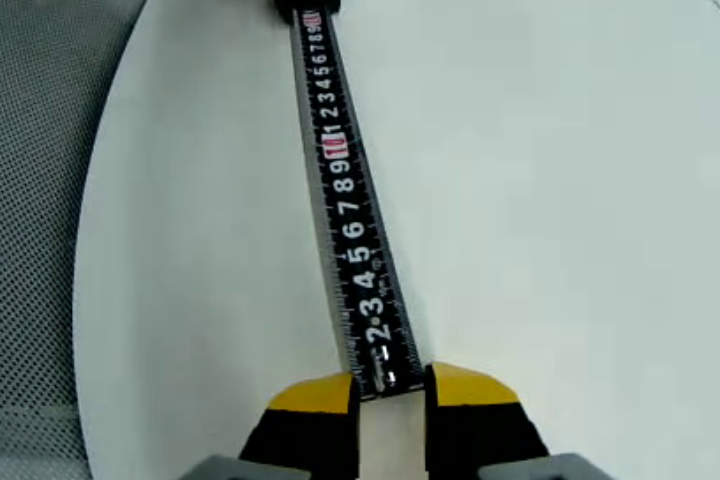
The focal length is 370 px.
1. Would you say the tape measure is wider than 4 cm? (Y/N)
N.
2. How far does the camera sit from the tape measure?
About 13.2 cm.
